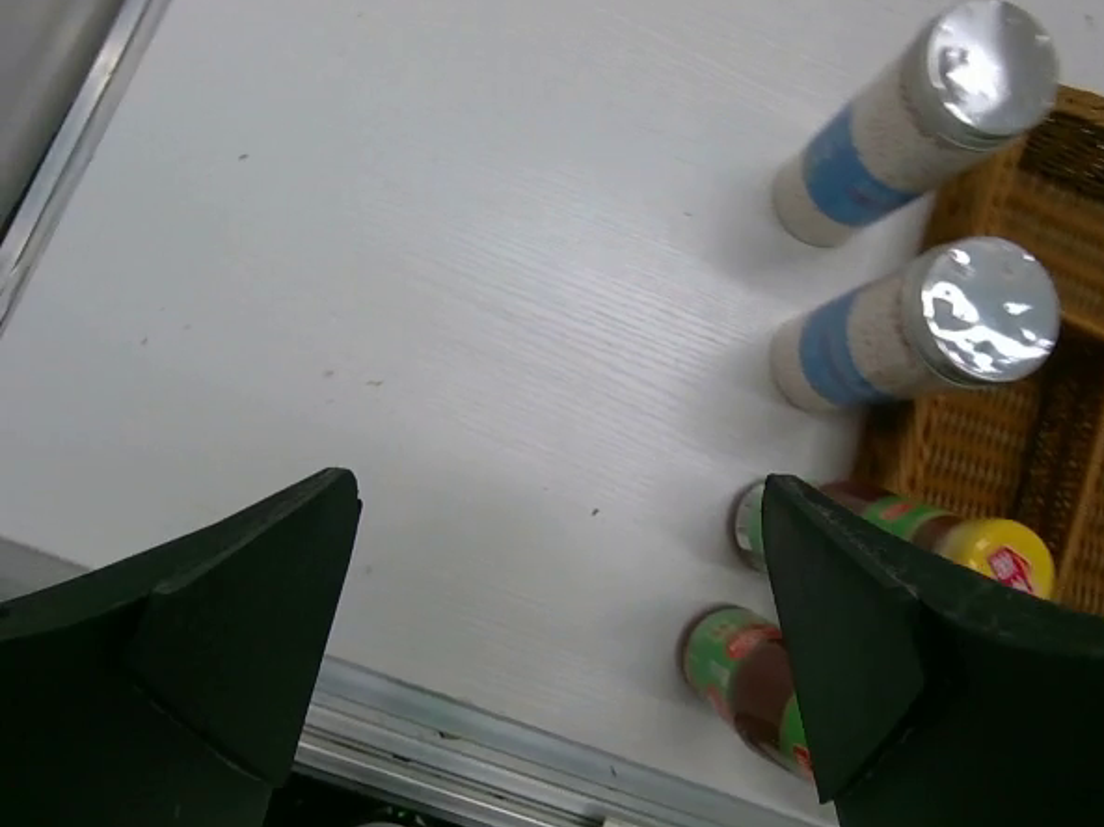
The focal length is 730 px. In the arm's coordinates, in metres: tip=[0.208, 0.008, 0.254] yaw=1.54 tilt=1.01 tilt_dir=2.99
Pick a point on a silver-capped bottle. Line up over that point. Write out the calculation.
Silver-capped bottle: pixel (974, 82)
Spot straight below the gripper: (491, 491)
Error right in the picture ≈ 0.175 m
Error up in the picture ≈ 0.157 m
Picture right, in the arm's axes = (cos(yaw), sin(yaw)) = (cos(1.54), sin(1.54)) = (0.031, 1.000)
Picture up, in the arm's axes = (-sin(yaw), cos(yaw)) = (-1.000, 0.031)
Move = error right × picture right + error up × picture up = 0.175 × (0.031, 1.000) + 0.157 × (-1.000, 0.031) = (-0.152, 0.180) m
New position = tip + move = (0.208, 0.008) + (-0.152, 0.180) = (0.056, 0.188) m
Length of the move = √((-0.152)² + 0.180²) = 0.236 m
Already lined up (within 0.02 m)? 0.236 ≥ 0.02, so no
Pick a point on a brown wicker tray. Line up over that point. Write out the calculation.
Brown wicker tray: pixel (1077, 451)
Spot straight below the gripper: (491, 491)
Error right in the picture ≈ 0.306 m
Error up in the picture ≈ 0.021 m
Picture right, in the arm's axes = (cos(yaw), sin(yaw)) = (cos(1.54), sin(1.54)) = (0.031, 1.000)
Picture up, in the arm's axes = (-sin(yaw), cos(yaw)) = (-1.000, 0.031)
Move = error right × picture right + error up × picture up = 0.306 × (0.031, 1.000) + 0.021 × (-1.000, 0.031) = (-0.012, 0.307) m
New position = tip + move = (0.208, 0.008) + (-0.012, 0.307) = (0.196, 0.315) m
Length of the move = √((-0.012)² + 0.307²) = 0.307 m
Already lined up (within 0.02 m)? 0.307 ≥ 0.02, so no
